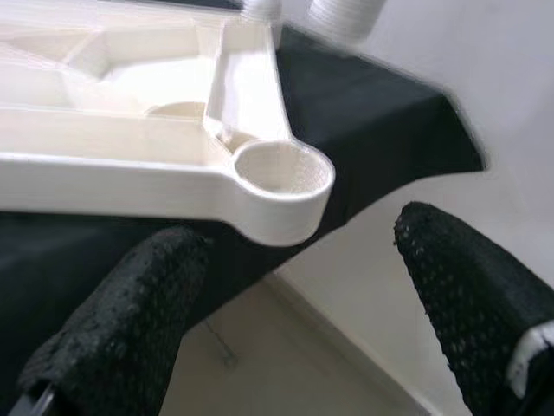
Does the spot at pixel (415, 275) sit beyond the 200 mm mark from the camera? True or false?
False

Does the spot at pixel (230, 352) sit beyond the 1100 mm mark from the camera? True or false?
False

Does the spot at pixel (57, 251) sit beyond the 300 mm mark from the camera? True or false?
False

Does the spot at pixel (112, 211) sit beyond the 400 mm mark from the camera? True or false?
False

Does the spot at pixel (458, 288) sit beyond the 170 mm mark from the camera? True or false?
False

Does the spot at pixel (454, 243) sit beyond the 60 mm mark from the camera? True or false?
True

